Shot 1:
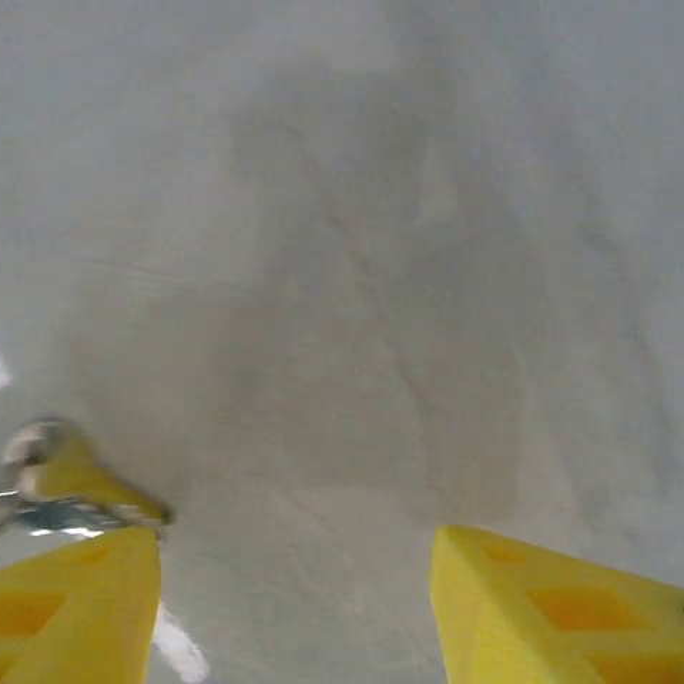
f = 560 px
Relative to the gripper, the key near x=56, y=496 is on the left.
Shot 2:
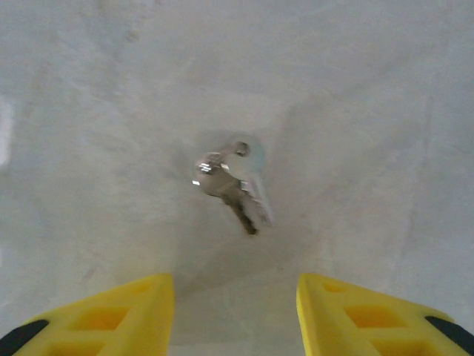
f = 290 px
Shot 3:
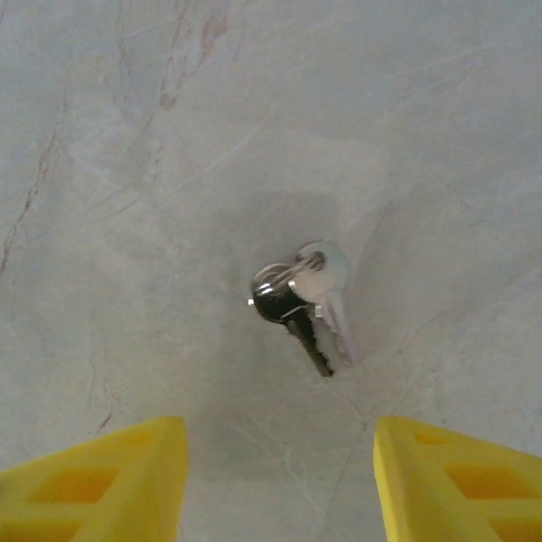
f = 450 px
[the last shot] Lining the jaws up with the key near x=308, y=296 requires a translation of 0.7cm right and 2.1cm up.
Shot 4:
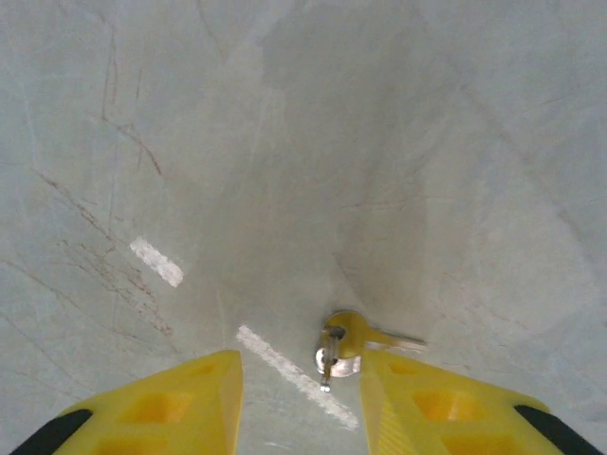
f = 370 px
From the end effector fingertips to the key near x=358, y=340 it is 2.0cm.
